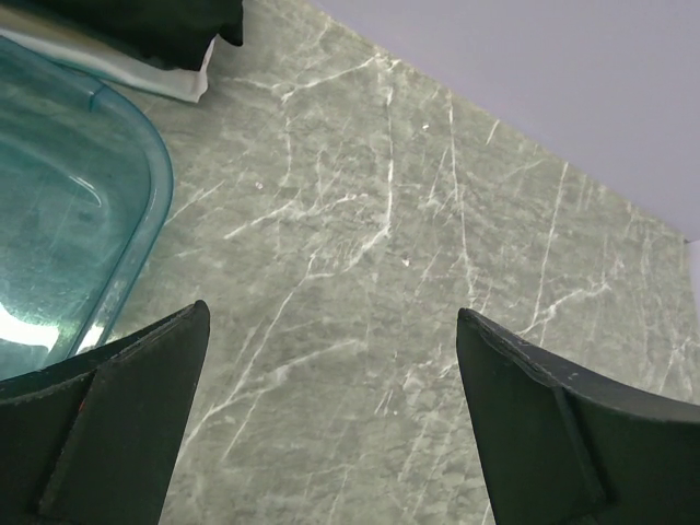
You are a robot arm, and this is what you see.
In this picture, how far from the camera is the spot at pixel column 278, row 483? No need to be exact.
34 cm
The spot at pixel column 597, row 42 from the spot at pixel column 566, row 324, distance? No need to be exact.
35 cm
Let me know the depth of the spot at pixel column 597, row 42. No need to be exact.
51 cm
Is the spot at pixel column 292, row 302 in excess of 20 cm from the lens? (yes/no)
yes
